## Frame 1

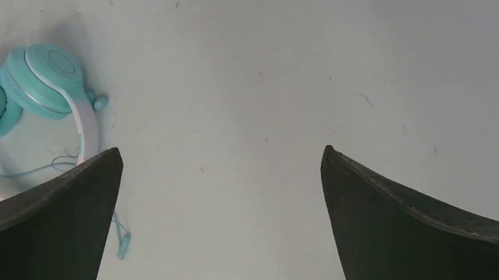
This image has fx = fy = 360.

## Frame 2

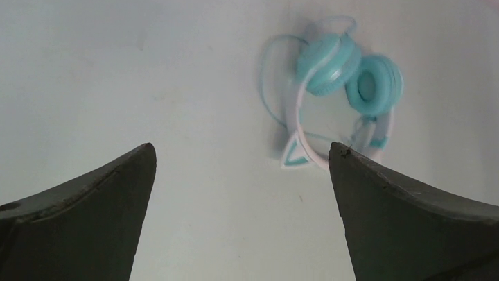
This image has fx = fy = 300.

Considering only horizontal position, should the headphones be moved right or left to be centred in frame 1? right
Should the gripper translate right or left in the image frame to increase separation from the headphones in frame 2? left
